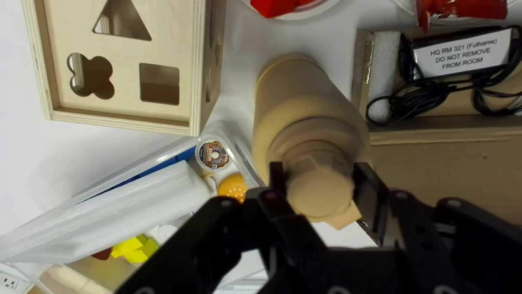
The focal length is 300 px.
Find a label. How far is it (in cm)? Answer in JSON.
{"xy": [479, 52], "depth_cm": 34.9}
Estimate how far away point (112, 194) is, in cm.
34.2
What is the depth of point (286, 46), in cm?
38.2
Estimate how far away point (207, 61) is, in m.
0.277
